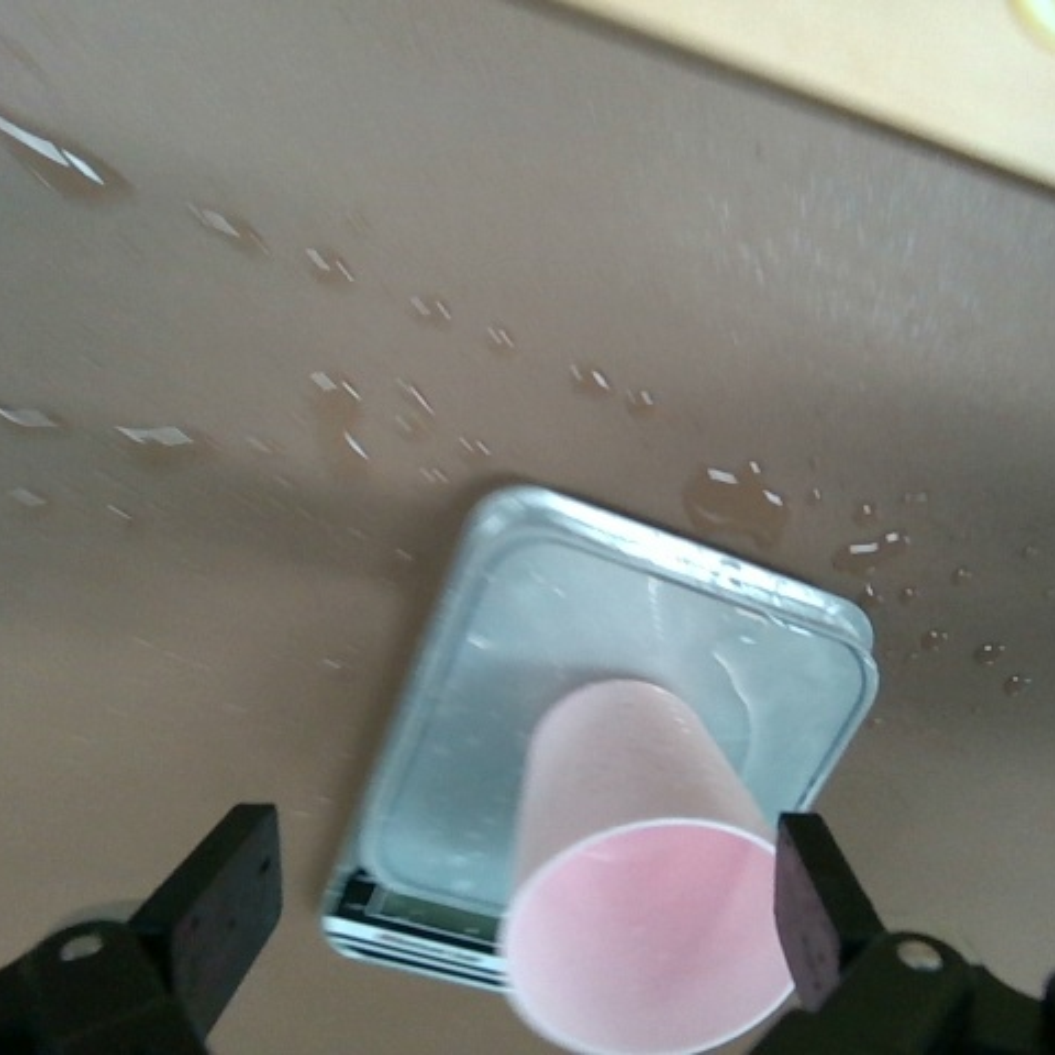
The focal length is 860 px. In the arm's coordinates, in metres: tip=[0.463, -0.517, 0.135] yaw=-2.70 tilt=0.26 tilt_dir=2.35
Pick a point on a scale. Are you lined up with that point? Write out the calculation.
Scale: pixel (513, 662)
Spot straight below the gripper: (518, 626)
Offset right in the picture: about -0.002 m
Offset up in the picture: about -0.012 m
Picture right, in the arm's axes = (cos(yaw), sin(yaw)) = (cos(-2.70), sin(-2.70)) = (-0.904, -0.427)
Picture up, in the arm's axes = (-sin(yaw), cos(yaw)) = (0.427, -0.904)
Move = offset right * picture right + offset up * picture up = -0.002 * (-0.904, -0.427) + (-0.012) * (0.427, -0.904) = (-0.003, 0.012) m
New position = tip + move = (0.463, -0.517) + (-0.003, 0.012) = (0.460, -0.505) m
Distance to move = sqrt((-0.003)^2 + 0.012^2) = 0.012 m
Lined up (within 0.02 m)? 0.012 < 0.02, so yes
